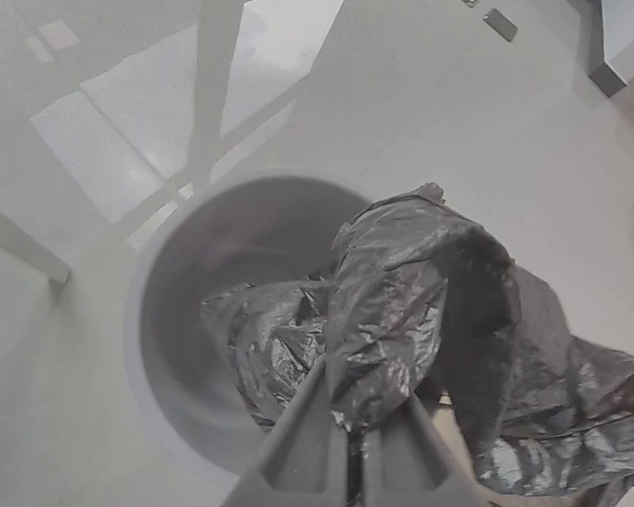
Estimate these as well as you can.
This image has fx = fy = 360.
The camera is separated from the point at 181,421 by 22 cm.
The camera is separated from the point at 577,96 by 95 cm.
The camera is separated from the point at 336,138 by 59 cm.
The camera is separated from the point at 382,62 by 68 cm.
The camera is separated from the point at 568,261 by 69 cm.
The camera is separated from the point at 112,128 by 47 cm.
